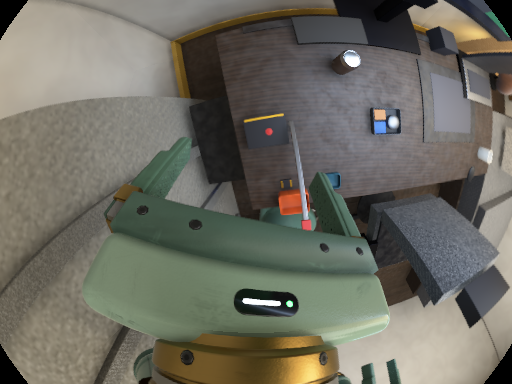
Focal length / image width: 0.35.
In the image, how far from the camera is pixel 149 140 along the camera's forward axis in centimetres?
55.5

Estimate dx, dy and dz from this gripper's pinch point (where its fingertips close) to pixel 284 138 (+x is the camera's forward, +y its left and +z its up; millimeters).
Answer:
(417, -95, 152)

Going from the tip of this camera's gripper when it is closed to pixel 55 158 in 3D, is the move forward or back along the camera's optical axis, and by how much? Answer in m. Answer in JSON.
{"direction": "forward", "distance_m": 0.056}

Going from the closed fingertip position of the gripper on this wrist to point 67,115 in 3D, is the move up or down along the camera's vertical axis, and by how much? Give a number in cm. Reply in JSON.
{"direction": "up", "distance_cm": 15.7}

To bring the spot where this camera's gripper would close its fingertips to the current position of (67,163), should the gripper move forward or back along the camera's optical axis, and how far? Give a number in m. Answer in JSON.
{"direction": "forward", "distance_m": 0.091}

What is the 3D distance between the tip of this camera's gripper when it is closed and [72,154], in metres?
0.445

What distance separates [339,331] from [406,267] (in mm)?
2978

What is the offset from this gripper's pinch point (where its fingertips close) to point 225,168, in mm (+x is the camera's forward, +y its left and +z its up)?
(774, 158, 99)

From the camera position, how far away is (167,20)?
684 mm

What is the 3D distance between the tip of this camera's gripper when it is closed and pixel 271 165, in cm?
50.1

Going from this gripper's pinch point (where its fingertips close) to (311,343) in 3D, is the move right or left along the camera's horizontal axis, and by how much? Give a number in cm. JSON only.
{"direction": "right", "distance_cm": 1.6}

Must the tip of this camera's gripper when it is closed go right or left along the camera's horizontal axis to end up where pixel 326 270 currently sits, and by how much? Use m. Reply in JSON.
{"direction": "right", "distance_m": 0.027}

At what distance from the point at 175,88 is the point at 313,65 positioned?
43.31 inches

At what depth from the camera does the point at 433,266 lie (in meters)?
0.411

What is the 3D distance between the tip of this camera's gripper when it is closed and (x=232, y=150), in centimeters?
76.0

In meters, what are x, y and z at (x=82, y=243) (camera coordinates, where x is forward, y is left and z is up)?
(0.247, 0.375, -0.111)

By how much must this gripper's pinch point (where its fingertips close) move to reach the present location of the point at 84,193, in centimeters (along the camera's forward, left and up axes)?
(14.0, 41.0, -2.8)

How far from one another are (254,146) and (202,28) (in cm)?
124.7

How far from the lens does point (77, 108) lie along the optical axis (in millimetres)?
251

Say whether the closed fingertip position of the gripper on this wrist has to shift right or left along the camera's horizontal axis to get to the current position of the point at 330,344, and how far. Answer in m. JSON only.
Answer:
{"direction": "right", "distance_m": 0.025}
